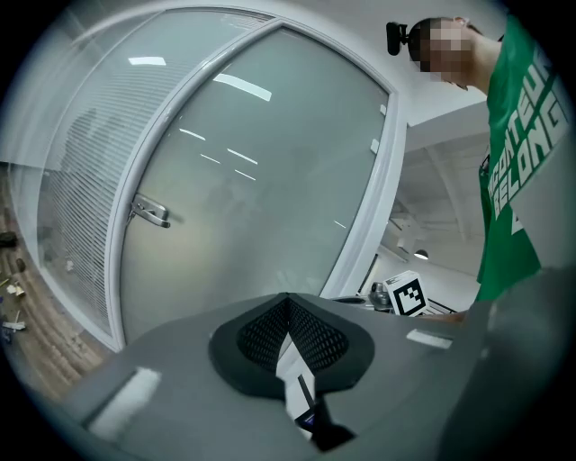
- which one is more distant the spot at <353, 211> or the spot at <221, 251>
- The spot at <353, 211> is the farther one.
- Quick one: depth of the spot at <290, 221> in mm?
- 508 mm, roughly.
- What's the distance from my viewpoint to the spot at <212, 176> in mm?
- The camera is 421 mm from the spot at <212, 176>.
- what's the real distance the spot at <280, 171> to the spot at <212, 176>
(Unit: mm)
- Approximately 242 mm.
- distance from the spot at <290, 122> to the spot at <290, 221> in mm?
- About 396 mm, straight-line.
